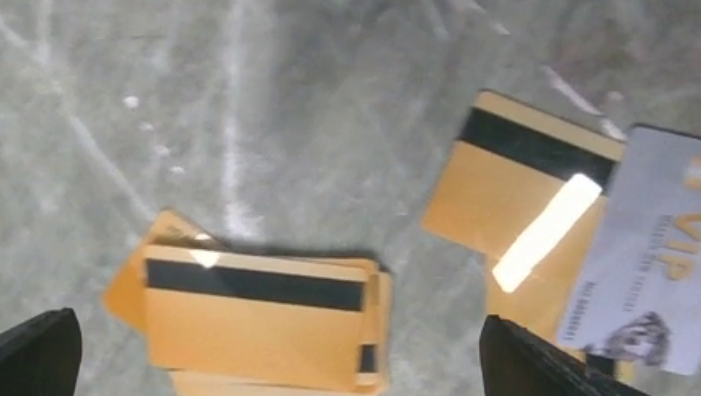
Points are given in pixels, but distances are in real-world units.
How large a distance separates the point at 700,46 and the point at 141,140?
0.633 feet

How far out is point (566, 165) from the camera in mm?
248

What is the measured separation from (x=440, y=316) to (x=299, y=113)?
94mm

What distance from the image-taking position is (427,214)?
25.8cm

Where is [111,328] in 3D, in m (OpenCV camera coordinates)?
(-0.100, 0.055, 0.286)

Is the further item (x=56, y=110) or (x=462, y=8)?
(x=56, y=110)

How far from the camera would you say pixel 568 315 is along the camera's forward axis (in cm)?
26.5

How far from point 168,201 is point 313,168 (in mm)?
58

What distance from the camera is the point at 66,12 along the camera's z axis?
248 millimetres

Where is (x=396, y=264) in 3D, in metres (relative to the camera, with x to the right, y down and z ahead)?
(0.017, 0.025, 0.266)

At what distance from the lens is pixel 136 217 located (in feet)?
0.886

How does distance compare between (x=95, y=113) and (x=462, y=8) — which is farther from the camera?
(x=95, y=113)

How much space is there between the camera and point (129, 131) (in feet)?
0.851

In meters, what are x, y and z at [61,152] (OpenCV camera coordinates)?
(-0.111, -0.017, 0.264)

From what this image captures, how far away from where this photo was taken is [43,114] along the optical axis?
260 millimetres

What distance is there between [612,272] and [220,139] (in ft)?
0.491

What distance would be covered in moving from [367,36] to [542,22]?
0.057 m

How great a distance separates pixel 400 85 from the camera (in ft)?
0.807

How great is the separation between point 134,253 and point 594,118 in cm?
17.7

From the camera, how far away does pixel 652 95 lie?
0.787ft
